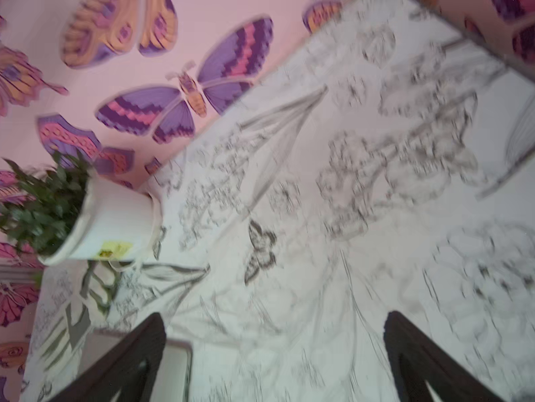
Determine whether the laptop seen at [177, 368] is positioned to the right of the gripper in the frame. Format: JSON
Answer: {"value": false}
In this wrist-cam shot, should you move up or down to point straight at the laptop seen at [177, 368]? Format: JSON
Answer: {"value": "down"}
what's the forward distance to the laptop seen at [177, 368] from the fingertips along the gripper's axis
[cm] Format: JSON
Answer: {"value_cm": 13.6}
